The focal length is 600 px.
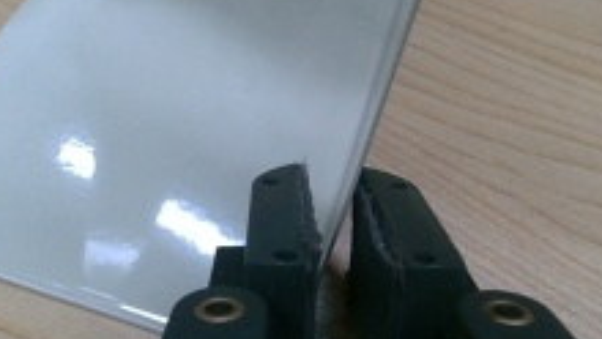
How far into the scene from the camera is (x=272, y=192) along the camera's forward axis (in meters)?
0.092

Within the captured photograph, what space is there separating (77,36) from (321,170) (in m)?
0.067

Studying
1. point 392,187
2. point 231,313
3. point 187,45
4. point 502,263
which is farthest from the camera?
point 187,45

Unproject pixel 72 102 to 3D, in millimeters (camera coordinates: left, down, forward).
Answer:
(50, -15, 128)

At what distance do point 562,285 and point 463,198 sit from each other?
2.6 cm

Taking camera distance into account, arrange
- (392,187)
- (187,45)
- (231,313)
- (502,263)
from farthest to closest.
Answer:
(187,45) → (502,263) → (392,187) → (231,313)

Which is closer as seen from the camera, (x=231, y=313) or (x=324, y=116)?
(x=231, y=313)

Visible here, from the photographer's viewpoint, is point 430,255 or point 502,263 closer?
point 430,255

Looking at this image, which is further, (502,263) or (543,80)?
(543,80)

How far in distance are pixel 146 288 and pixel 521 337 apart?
0.221ft

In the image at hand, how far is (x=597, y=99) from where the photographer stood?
0.147 metres

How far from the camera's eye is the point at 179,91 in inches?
5.23

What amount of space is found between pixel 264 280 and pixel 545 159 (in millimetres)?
86

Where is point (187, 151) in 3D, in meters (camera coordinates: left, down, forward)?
(0.024, -0.004, 0.124)

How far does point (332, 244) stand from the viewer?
10.2cm

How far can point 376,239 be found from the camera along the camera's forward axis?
0.275ft

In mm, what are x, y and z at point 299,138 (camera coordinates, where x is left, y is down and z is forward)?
(0, -7, 130)

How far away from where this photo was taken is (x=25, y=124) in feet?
0.406

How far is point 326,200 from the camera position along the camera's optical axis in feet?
0.355

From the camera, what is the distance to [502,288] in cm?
11.5

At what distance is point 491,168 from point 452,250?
0.059 meters

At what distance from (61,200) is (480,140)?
0.091 meters

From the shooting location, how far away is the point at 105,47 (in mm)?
138
